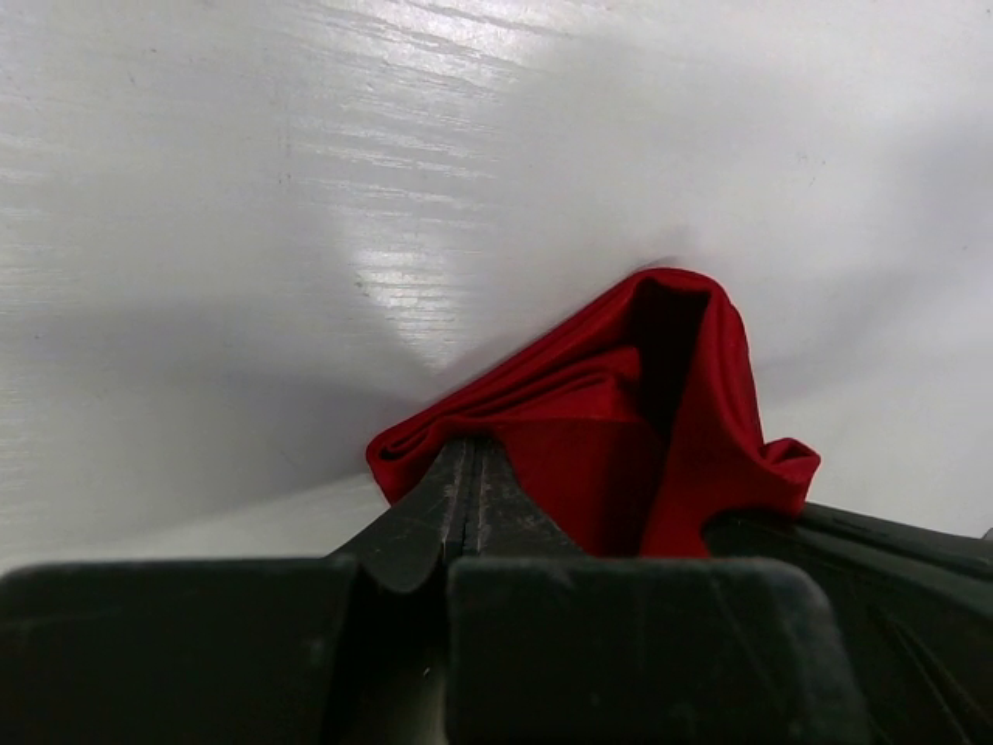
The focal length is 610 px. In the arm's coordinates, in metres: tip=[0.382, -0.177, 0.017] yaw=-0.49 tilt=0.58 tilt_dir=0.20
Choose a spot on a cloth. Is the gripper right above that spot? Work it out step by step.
Cloth: at (626, 422)
Where the gripper would land: (467, 435)
Offset right in the image ≈ 0.039 m
Offset up in the image ≈ -0.001 m
Image right, in the arm's axes = (cos(yaw), sin(yaw)) = (cos(-0.49), sin(-0.49)) = (0.882, -0.471)
Image up, in the arm's axes = (-sin(yaw), cos(yaw)) = (0.471, 0.882)
Move = offset right × image right + offset up × image up = 0.039 × (0.882, -0.471) + (-0.001) × (0.471, 0.882) = (0.034, -0.019) m
Goal = tip + move = (0.382, -0.177) + (0.034, -0.019) = (0.416, -0.196) m
Distance to move = √(0.034² + (-0.019)²) = 0.039 m
Lined up (within 0.02 m)? 0.039 ≥ 0.02, so no
